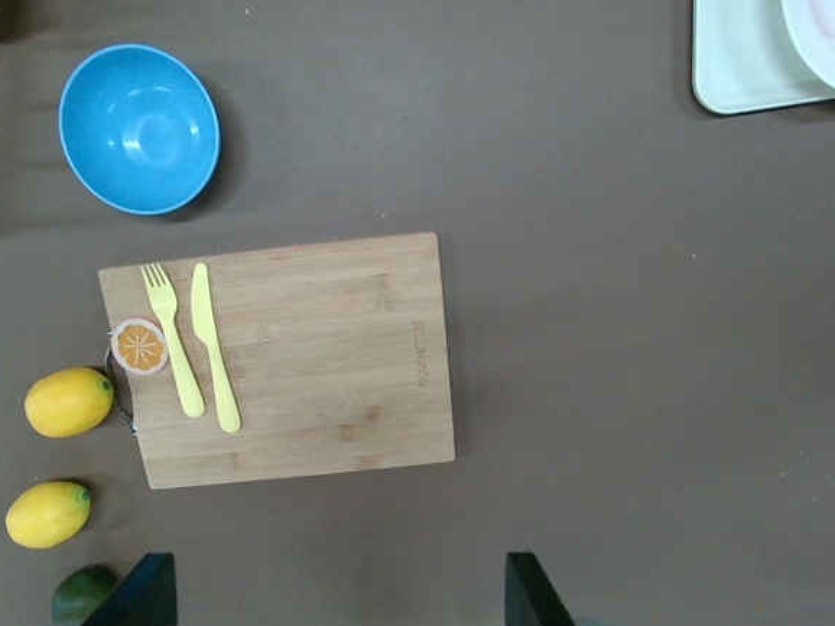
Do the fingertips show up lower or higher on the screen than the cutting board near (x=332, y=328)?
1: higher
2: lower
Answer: 2
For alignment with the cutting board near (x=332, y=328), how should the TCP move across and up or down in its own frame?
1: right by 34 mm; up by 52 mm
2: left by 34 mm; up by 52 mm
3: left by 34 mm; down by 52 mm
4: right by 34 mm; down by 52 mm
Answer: 2
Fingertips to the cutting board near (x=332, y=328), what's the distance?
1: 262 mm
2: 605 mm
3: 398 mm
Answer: 3
